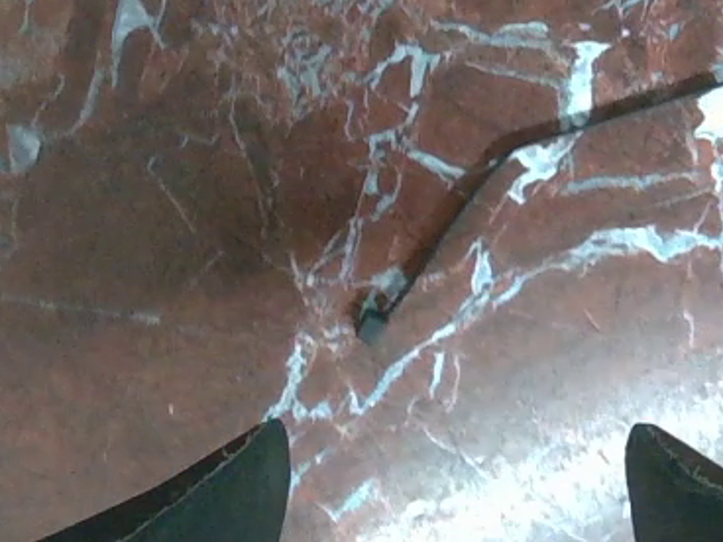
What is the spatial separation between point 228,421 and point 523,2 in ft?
0.407

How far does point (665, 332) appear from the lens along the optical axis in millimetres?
197

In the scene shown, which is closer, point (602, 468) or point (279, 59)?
point (279, 59)

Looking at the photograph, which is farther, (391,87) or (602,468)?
(602,468)

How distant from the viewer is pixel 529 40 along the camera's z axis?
7.16 inches

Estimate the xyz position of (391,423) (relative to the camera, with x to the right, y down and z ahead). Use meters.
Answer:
(0.008, 0.040, 0.199)

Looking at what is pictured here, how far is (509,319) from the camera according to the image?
195 millimetres

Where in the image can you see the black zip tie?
(615,110)

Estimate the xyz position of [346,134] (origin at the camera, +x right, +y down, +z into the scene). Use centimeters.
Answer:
(-0.3, -3.2, 18.5)

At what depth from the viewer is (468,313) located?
0.194 metres

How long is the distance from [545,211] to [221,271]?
80 mm

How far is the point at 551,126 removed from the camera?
7.31 inches

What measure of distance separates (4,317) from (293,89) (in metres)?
0.086

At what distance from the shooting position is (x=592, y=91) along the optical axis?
184mm

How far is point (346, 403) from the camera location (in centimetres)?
19.7

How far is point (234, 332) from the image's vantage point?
0.633 feet

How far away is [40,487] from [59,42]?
0.107 meters
